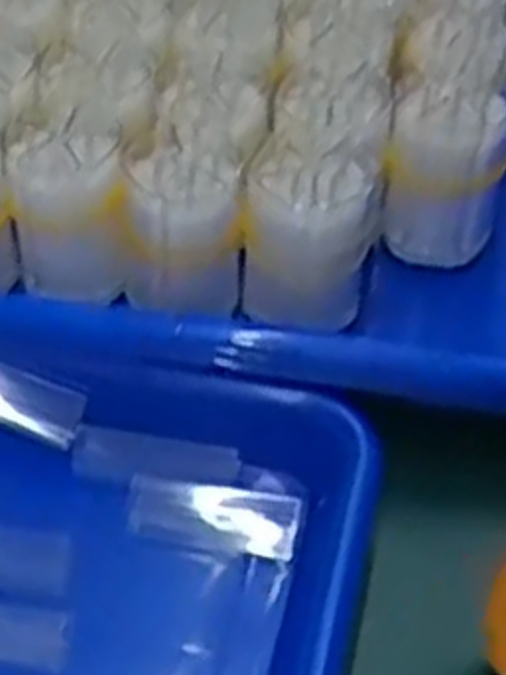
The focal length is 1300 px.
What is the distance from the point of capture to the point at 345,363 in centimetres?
43.4

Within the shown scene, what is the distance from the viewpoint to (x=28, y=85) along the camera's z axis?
0.467 m

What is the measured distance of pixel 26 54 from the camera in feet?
1.564

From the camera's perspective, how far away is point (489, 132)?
1.500ft

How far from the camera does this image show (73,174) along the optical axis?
0.434 metres

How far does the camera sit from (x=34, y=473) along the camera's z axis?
0.430 meters

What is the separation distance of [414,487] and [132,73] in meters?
0.174

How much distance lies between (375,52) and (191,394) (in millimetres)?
142

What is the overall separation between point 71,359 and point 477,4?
0.199 m

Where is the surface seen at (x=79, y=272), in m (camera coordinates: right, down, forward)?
(-0.062, -0.023, 0.469)

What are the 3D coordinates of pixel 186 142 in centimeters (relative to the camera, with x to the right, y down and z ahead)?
(-2.3, -6.3, 44.1)

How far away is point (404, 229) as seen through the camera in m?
0.490

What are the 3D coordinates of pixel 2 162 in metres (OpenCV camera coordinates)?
(-0.083, -0.058, 0.440)

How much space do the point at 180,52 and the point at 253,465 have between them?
15.4 cm

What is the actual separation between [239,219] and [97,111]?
63mm

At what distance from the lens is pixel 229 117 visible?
1.496 feet

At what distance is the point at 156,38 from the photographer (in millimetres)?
488
